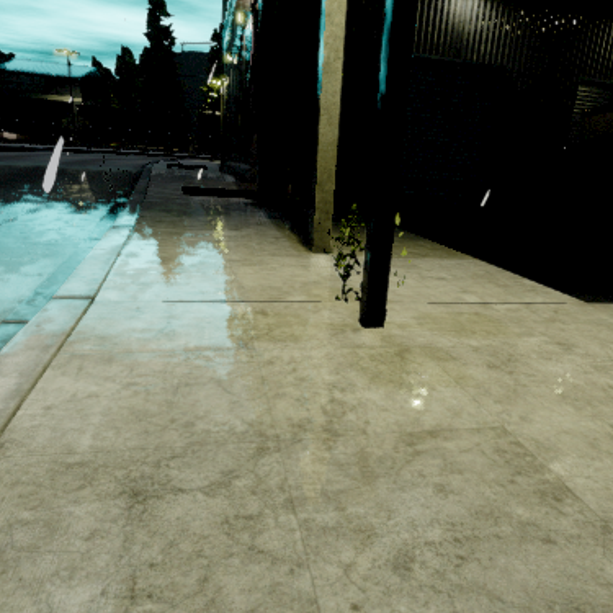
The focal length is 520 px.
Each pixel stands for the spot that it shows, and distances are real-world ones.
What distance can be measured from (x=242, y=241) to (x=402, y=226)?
22.7 ft

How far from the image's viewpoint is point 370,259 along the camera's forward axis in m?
4.18

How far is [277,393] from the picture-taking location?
3.07 meters

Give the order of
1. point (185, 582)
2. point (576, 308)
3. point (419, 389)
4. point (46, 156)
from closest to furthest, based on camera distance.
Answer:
point (185, 582) → point (419, 389) → point (576, 308) → point (46, 156)

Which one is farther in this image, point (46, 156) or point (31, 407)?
point (46, 156)

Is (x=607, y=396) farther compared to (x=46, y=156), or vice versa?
(x=46, y=156)

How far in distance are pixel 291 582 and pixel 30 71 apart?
262 feet

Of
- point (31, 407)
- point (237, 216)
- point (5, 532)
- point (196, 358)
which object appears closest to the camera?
point (5, 532)

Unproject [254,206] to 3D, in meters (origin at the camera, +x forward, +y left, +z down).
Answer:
(12.95, 1.19, -2.34)

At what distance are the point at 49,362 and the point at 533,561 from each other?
2.92 meters

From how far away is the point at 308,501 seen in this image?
6.88 feet

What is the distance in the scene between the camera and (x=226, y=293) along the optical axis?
5128 millimetres

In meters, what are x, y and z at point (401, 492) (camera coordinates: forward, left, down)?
(2.16, -0.41, 0.80)

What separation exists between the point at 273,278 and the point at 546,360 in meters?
3.05

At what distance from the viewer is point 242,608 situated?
157 cm

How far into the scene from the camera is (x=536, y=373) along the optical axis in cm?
354

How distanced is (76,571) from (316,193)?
614cm

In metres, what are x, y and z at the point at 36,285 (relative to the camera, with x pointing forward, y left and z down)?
(6.04, 2.91, -0.20)

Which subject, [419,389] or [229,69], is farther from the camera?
[229,69]

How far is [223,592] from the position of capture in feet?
5.36

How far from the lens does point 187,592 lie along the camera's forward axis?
163cm

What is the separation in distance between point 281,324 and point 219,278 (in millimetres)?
1598

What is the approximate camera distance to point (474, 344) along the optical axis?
13.4ft
